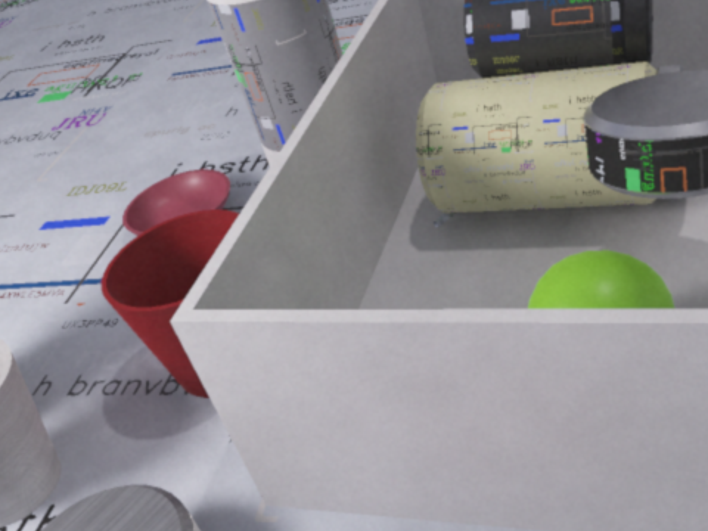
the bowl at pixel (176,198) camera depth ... 670 millimeters
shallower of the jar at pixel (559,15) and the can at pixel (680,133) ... the can
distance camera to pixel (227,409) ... 374 millimeters
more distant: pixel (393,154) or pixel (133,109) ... pixel (133,109)
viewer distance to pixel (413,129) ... 611 millimeters
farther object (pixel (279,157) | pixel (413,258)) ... pixel (413,258)
